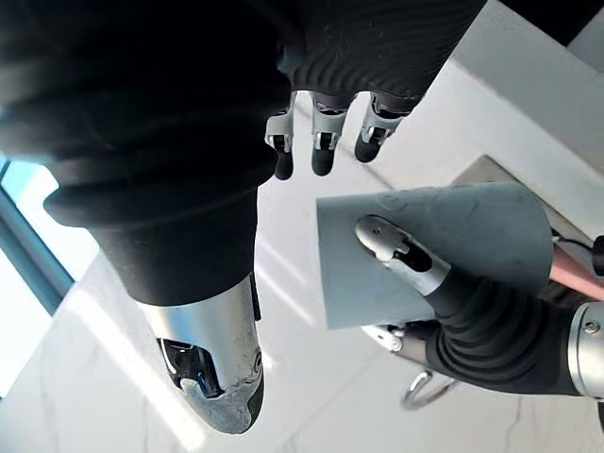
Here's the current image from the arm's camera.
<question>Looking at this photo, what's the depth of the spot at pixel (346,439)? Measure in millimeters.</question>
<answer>617 millimeters</answer>
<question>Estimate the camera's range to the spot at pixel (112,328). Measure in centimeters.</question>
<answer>72.3 centimeters</answer>
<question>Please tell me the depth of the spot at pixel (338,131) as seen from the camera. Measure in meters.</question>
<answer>0.165 meters</answer>
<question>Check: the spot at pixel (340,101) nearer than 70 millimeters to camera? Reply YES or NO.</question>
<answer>NO</answer>
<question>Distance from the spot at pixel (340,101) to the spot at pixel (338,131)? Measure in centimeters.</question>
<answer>3.4 centimeters</answer>
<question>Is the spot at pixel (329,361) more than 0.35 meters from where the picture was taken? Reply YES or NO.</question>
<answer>YES</answer>
